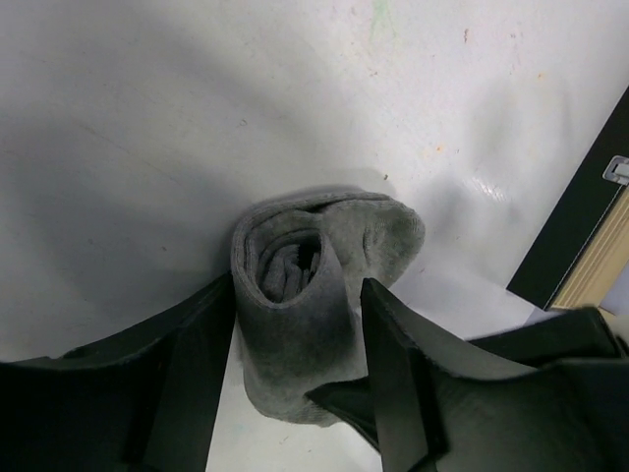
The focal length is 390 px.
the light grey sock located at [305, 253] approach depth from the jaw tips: 11 mm
